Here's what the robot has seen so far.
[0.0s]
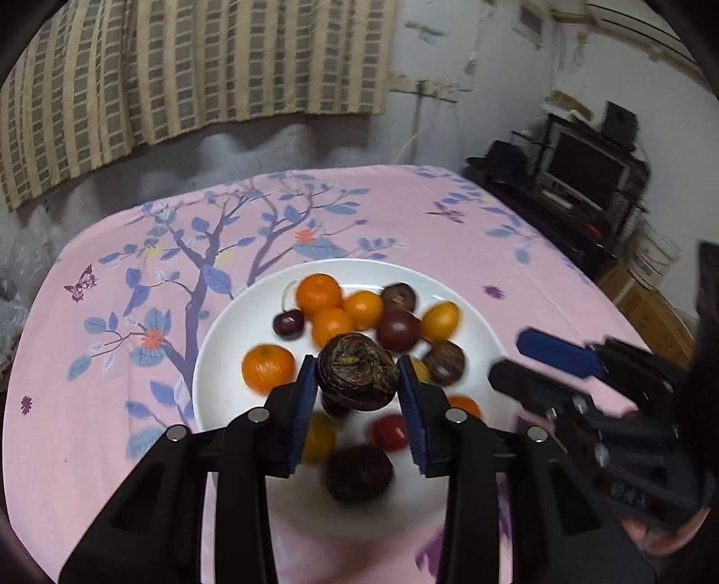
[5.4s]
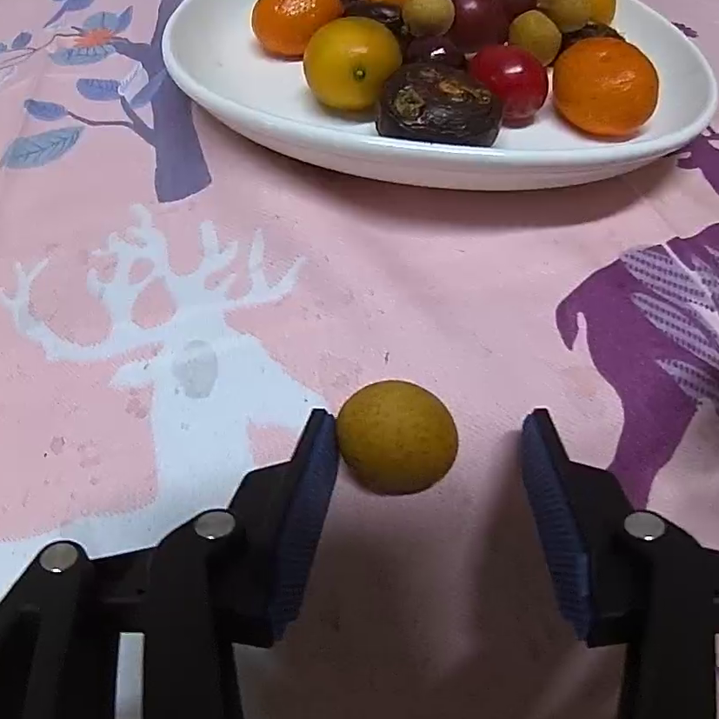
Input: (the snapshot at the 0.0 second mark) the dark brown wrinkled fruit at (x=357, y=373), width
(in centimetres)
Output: 3
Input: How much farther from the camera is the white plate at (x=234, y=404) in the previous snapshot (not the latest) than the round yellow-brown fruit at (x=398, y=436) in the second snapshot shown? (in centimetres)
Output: 8
